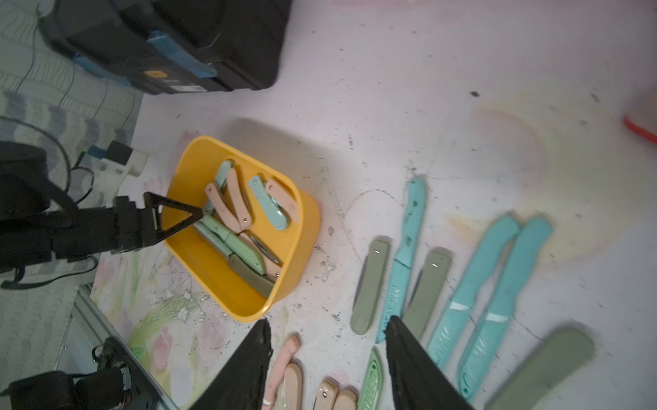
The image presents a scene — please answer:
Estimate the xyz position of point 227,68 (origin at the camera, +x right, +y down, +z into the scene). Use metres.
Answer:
(-0.137, -0.172, 0.320)

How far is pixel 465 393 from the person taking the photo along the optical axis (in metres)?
0.206

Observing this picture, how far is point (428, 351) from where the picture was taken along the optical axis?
224 mm

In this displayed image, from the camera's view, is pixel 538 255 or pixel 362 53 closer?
pixel 538 255

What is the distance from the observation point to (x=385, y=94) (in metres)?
0.282

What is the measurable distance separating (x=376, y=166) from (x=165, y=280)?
435 mm

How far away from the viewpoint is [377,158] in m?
0.276

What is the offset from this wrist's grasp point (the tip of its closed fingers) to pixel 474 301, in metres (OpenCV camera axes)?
(0.136, 0.035, 0.116)

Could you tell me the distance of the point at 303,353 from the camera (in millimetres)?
287

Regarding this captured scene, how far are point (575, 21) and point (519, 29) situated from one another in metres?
0.040

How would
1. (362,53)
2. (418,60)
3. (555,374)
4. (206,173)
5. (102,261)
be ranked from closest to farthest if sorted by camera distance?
(555,374), (418,60), (362,53), (206,173), (102,261)

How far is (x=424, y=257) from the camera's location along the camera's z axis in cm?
24.0

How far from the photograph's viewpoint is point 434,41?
26.3 cm

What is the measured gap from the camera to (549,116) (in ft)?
0.682

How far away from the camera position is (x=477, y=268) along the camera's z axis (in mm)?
210

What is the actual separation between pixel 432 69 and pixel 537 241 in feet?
0.631

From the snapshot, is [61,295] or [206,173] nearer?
[206,173]

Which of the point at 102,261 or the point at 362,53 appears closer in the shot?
the point at 362,53

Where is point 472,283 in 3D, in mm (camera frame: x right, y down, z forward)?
(135, 70, 211)

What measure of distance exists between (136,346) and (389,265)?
0.522 meters

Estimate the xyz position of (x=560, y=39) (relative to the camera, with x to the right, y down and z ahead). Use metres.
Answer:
(0.217, -0.139, 0.211)

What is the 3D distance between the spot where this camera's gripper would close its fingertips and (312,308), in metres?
0.209

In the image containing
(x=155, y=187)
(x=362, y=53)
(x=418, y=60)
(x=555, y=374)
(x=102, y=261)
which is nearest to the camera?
(x=555, y=374)

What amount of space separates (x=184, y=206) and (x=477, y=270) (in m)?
0.377

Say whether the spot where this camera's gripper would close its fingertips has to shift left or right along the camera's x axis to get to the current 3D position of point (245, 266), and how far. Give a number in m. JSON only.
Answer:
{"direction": "left", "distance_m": 0.112}

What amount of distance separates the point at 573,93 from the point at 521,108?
0.037 metres

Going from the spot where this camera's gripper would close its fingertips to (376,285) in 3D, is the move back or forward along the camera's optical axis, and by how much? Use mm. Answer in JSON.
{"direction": "forward", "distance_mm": 154}
